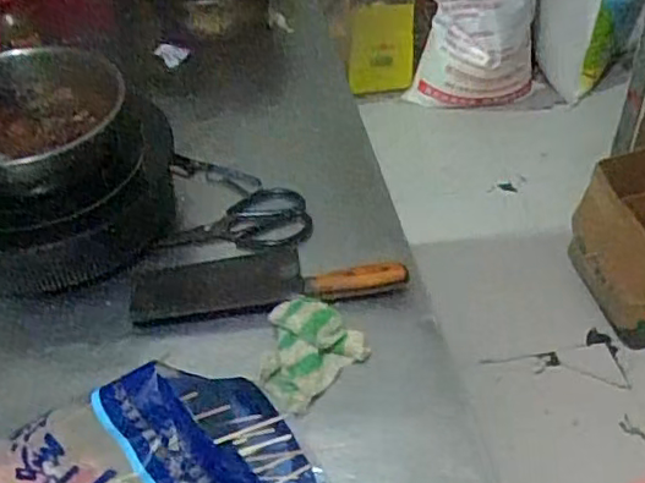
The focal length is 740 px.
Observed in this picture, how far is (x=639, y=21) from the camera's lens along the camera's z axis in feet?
7.286

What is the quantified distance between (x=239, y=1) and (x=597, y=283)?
3.685ft

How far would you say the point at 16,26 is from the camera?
964 mm

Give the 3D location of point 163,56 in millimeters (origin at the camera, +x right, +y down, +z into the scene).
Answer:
(-260, -302, 1210)

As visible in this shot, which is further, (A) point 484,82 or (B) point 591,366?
(A) point 484,82

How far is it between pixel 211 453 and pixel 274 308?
0.328 metres

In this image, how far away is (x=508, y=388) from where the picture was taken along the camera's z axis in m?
1.652

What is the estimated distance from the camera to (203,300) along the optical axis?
0.826m

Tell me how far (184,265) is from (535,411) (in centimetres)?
102.1

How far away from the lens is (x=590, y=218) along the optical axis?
5.858 feet

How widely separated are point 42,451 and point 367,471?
0.316 m

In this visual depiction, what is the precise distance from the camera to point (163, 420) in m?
0.468

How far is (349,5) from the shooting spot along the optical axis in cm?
226.0

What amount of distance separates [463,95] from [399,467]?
1849 millimetres

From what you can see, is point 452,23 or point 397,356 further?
point 452,23

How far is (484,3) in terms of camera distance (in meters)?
2.113

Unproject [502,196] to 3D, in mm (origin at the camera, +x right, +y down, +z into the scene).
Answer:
(563, -141, 2322)

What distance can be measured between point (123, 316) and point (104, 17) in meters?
0.558

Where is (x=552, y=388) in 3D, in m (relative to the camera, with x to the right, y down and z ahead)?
(0.517, 0.330, 1.662)

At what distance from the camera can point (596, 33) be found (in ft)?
7.237

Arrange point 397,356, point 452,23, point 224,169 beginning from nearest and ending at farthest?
1. point 397,356
2. point 224,169
3. point 452,23

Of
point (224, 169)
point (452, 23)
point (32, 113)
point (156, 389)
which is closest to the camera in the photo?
point (156, 389)
